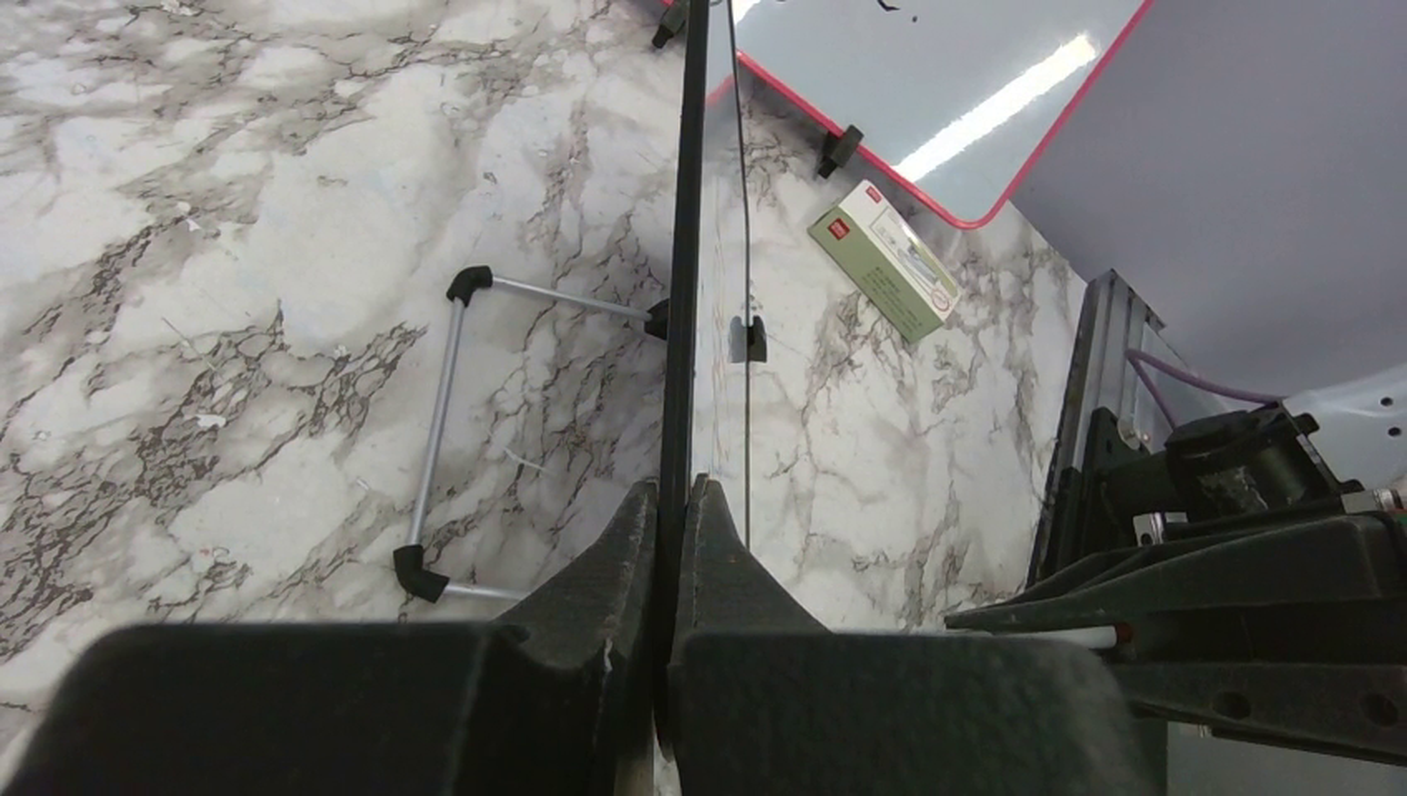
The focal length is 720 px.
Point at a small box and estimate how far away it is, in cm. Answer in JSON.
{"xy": [861, 232], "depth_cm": 48.9}
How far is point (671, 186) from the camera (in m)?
0.452
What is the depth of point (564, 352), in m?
0.359
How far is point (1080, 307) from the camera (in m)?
0.700
